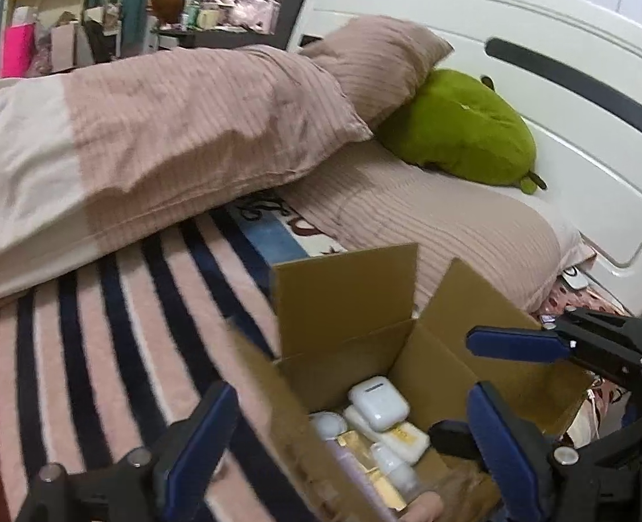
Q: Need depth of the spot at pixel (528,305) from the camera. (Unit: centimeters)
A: The depth is 41.5 centimeters.
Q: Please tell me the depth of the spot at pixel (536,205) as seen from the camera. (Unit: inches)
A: 21.2 inches or so.
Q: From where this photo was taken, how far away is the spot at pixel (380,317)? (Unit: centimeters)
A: It's roughly 26.9 centimeters from the lens.
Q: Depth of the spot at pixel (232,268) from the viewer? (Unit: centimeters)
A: 46.2 centimeters.
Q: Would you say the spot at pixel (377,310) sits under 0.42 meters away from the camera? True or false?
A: True
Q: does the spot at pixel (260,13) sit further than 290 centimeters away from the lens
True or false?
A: False
